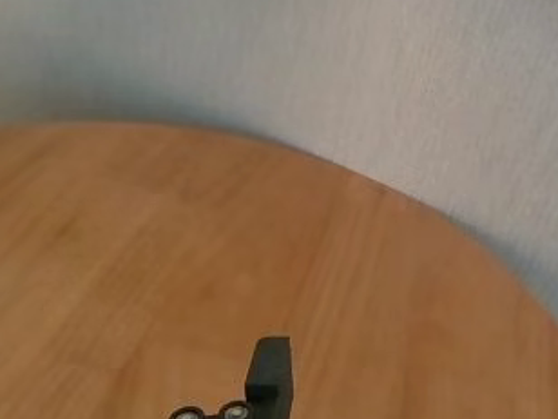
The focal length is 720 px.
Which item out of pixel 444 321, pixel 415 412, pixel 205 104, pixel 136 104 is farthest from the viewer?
pixel 136 104

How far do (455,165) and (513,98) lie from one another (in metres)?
0.079

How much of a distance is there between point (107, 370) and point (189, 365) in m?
0.044

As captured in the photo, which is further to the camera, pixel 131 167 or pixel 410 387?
pixel 131 167

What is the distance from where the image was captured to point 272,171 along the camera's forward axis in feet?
1.998

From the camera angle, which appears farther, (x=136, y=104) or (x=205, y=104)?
(x=136, y=104)

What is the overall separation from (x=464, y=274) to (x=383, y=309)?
81mm

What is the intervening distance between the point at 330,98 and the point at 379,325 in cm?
21.5

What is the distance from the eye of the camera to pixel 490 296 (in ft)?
1.684

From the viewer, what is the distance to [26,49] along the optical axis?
0.780 m

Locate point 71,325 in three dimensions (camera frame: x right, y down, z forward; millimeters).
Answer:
(-120, 68, 448)

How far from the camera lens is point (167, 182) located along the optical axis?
57.7cm

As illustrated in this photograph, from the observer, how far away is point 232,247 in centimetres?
52.4

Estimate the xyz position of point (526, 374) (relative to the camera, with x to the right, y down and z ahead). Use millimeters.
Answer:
(161, 108, 454)

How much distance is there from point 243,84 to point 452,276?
0.259 metres

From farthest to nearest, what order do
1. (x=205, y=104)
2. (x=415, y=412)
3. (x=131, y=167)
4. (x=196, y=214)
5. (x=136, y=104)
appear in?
(x=136, y=104) → (x=205, y=104) → (x=131, y=167) → (x=196, y=214) → (x=415, y=412)

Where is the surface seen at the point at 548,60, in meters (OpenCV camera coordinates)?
(0.193, -0.107, 0.489)

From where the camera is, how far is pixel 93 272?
0.487m

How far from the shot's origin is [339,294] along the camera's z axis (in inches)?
19.60

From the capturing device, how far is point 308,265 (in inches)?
20.35

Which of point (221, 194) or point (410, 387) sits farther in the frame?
point (221, 194)

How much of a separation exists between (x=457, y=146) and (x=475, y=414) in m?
0.223

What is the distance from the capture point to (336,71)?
1.937 ft
